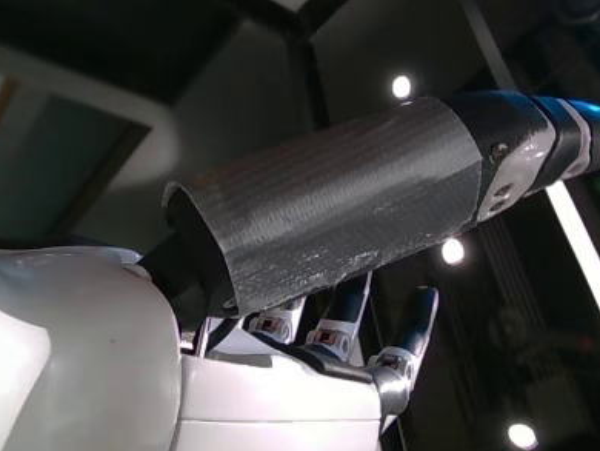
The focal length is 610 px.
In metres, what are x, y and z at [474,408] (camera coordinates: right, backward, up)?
(0.959, -3.382, -1.000)

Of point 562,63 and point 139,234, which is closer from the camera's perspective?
point 562,63

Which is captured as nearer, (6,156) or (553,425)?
(553,425)

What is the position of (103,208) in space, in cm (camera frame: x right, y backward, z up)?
(-151.3, -468.7, 13.5)

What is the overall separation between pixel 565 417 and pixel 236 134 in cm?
258.7

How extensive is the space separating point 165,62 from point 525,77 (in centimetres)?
218.3

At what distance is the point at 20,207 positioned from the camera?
15.929ft

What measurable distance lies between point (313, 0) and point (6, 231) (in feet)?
15.754

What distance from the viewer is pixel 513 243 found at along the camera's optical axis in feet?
10.843

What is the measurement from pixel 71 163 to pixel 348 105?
2.114 meters

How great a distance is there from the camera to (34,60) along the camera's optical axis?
3377mm

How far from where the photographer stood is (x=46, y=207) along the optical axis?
486.6cm

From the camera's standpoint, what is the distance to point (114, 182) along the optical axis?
446.0cm

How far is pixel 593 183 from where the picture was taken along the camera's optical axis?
3.145 metres

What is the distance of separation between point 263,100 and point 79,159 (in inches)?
60.93

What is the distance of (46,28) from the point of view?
339.2cm

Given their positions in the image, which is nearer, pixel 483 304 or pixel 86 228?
pixel 483 304

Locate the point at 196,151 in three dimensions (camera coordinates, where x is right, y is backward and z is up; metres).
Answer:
(-0.726, -4.222, 0.521)

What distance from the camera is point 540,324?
3108 mm

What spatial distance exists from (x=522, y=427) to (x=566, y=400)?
0.879 ft

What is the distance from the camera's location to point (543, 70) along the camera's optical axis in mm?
3445
